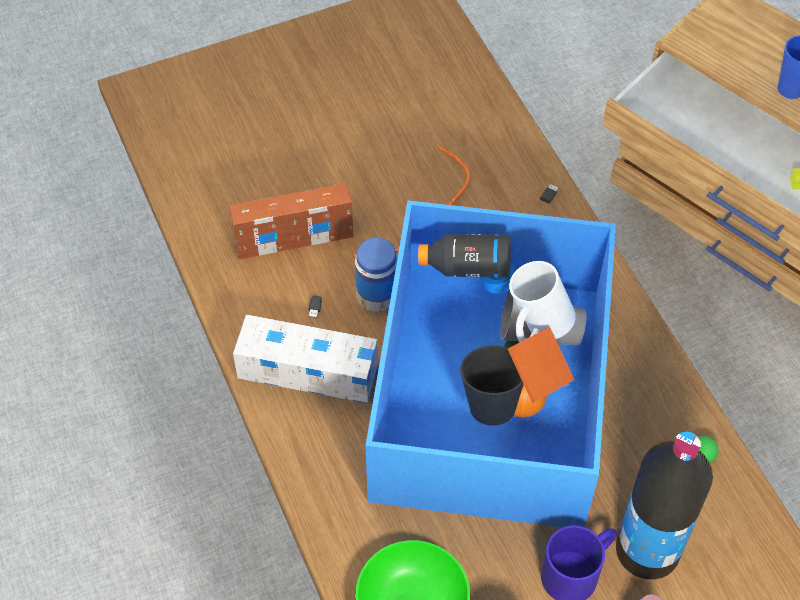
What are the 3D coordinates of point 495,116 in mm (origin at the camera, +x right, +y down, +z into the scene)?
(159, -305, 2340)

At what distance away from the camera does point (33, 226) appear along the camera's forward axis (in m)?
3.028

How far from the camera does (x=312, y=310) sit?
6.955 feet

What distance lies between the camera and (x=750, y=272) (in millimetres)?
2847

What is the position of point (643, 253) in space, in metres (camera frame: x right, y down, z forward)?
(0.518, -0.099, 2.993)

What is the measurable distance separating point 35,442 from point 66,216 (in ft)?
1.799

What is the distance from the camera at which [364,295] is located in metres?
2.093

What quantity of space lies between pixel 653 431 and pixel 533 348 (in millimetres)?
252

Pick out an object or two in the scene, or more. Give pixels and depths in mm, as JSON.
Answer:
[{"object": "box", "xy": [292, 221], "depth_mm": 2131}, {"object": "bottle", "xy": [469, 255], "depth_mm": 1980}]

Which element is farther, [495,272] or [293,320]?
[293,320]

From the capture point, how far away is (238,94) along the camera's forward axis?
236.5cm

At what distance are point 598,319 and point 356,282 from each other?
14.21 inches

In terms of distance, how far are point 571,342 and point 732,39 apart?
1.008 meters

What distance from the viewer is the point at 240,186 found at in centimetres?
225.8

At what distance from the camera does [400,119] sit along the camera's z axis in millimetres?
2336

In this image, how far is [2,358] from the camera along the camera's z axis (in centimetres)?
284.6

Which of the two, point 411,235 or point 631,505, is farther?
point 411,235

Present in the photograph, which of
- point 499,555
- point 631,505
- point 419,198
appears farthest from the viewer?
point 419,198
